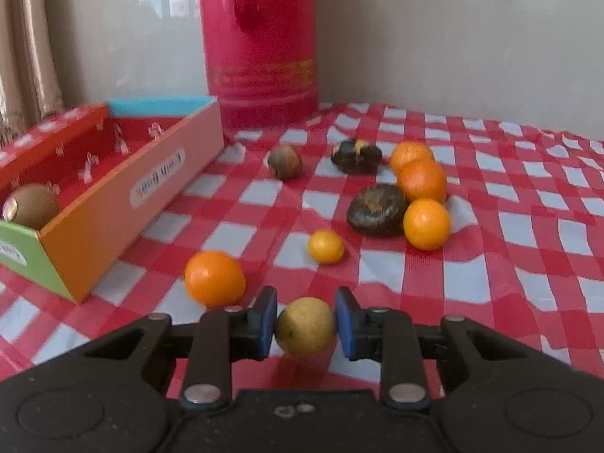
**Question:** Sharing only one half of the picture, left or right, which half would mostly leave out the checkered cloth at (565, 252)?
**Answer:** left

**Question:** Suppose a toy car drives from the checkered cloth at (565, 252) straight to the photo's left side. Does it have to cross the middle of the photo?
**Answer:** yes

